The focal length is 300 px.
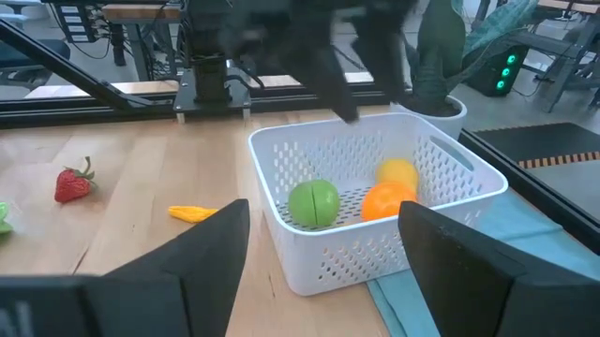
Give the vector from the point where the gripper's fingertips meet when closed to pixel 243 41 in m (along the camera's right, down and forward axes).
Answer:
(-0.048, -0.101, 0.094)

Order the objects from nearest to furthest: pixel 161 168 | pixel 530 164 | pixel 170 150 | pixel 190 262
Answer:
1. pixel 190 262
2. pixel 161 168
3. pixel 170 150
4. pixel 530 164

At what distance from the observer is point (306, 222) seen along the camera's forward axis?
11.96 inches

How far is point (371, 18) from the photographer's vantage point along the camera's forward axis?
256 mm

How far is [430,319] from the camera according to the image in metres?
0.235

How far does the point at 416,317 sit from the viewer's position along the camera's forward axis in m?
0.236

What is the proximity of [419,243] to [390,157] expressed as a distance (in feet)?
0.940

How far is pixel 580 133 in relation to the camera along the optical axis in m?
2.324

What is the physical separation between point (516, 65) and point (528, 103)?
37.9 cm

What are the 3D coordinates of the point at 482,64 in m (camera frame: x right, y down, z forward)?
(0.218, -0.120, 0.360)

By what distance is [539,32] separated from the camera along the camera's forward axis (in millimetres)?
2778

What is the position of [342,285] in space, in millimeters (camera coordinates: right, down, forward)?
(36, 100, 254)

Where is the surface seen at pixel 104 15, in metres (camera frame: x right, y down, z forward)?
(-0.980, -0.754, 1.521)

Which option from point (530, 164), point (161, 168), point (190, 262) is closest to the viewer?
point (190, 262)

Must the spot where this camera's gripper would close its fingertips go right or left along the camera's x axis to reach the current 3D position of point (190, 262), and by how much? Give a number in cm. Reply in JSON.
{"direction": "left", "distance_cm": 3.3}

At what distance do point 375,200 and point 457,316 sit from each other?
0.696ft

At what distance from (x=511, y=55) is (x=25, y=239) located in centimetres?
332.7

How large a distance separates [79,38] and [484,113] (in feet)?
9.479

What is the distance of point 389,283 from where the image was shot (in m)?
0.260

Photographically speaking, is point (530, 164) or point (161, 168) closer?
point (161, 168)

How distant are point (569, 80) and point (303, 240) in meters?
3.428

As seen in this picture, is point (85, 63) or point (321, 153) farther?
point (85, 63)

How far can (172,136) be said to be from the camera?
0.463 m

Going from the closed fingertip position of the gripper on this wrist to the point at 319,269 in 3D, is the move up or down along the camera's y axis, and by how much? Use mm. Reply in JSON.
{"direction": "down", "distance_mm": 59}

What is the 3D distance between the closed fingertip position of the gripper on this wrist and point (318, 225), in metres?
0.198

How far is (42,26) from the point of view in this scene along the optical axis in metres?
2.241

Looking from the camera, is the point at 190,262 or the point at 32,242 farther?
the point at 32,242
